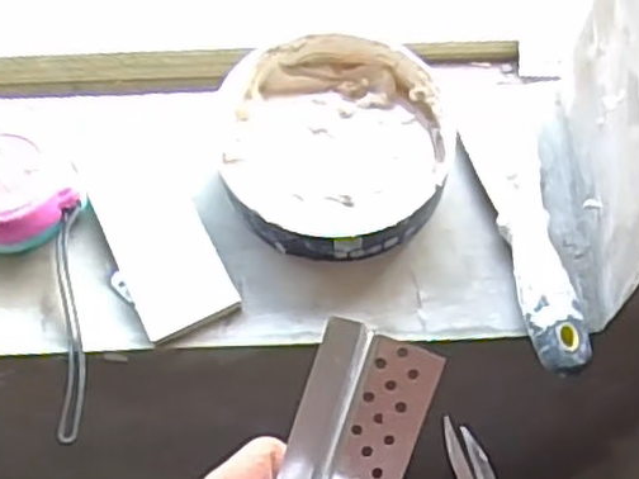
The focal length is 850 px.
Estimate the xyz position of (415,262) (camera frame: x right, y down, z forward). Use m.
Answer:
(0.059, 0.015, 0.525)

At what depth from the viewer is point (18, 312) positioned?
512 mm

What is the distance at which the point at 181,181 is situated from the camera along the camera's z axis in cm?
54.5

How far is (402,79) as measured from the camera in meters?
0.568

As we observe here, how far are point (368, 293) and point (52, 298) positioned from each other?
18.9 centimetres

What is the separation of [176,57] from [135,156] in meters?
0.346

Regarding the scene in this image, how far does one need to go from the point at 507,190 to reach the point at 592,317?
0.308 feet

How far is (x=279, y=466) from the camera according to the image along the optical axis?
0.868 feet

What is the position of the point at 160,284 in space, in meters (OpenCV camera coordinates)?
(-0.095, 0.027, 0.513)

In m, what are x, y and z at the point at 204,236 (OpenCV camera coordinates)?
(-0.071, -0.002, 0.529)

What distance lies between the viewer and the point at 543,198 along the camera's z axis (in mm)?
541

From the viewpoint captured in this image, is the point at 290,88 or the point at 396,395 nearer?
the point at 396,395

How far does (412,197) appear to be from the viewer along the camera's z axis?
50.1 cm

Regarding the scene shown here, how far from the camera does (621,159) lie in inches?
18.10

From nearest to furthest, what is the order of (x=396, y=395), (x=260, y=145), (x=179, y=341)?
1. (x=396, y=395)
2. (x=179, y=341)
3. (x=260, y=145)

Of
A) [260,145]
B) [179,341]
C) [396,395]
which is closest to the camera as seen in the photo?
[396,395]

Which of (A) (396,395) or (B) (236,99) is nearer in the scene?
(A) (396,395)

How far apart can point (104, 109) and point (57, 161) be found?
4.8cm

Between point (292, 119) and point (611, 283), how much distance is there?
22.6 centimetres

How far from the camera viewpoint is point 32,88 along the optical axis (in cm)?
87.5

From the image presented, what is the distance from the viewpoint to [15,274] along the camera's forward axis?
1.727 ft

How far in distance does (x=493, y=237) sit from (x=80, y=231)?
25.7 cm

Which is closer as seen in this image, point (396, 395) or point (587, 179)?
point (396, 395)
